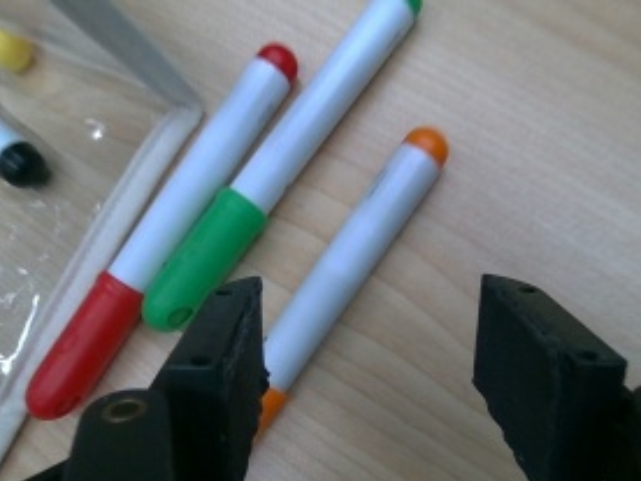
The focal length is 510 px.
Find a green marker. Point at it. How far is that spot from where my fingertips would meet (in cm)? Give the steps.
Where the fingertips would meet: pixel (368, 308), depth: about 11.2 cm
Green marker: pixel (228, 226), depth: about 15.0 cm
Forward = object depth - fingertip depth = 15.0 - 11.2 = 3.8 cm
Right of the fingertips: about -3.8 cm
Down from the fingertips: about -2.2 cm
Distance = sqrt(forward^2 + right^2 + down^2) = sqrt(3.8^2 + (-3.8)^2 + (-2.2)^2) = 5.8 cm
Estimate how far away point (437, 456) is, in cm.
14.6
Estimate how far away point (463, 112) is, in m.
0.163
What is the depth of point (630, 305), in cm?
14.7
